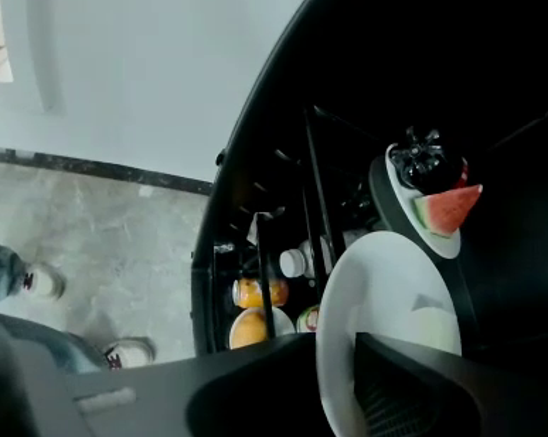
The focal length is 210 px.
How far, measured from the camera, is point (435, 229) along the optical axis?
0.604 ft

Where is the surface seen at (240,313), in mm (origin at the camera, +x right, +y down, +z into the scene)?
(-91, 229, 513)

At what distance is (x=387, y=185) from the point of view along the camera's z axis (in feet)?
0.63

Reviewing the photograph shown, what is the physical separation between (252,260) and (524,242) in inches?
24.94

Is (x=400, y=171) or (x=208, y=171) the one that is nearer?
(x=400, y=171)

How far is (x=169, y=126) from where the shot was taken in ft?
2.04

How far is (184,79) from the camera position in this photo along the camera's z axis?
19.42 inches

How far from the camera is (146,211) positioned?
0.78 meters

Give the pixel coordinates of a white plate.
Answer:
(383, 301)

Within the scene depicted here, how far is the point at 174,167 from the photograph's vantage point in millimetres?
769

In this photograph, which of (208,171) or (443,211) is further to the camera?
(208,171)

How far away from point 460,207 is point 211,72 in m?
0.57

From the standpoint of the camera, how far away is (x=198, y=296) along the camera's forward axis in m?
0.68

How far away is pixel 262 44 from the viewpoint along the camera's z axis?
41.5cm

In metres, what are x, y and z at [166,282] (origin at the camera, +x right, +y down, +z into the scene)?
(-0.360, 0.199, 0.695)

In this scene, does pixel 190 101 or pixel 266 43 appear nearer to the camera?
pixel 266 43

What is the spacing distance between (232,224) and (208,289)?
0.34 m

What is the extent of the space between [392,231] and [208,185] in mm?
779
